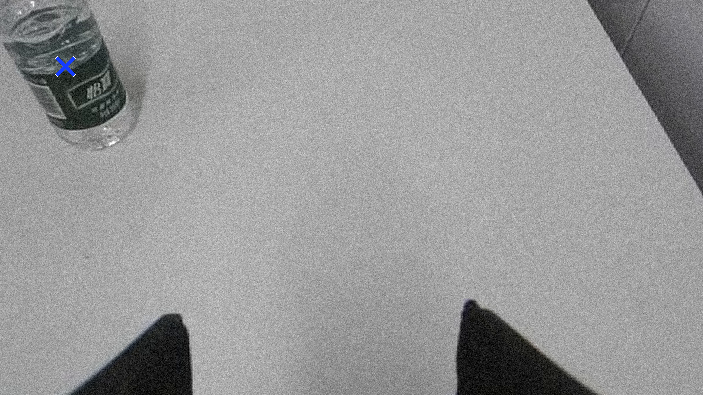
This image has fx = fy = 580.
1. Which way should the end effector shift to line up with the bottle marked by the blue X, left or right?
left
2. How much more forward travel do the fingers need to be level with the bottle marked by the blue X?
294 millimeters
